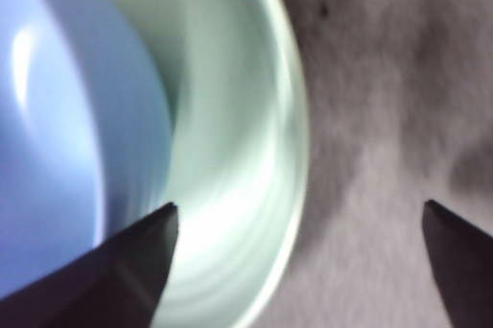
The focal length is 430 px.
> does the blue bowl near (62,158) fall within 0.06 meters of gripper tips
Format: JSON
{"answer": false}
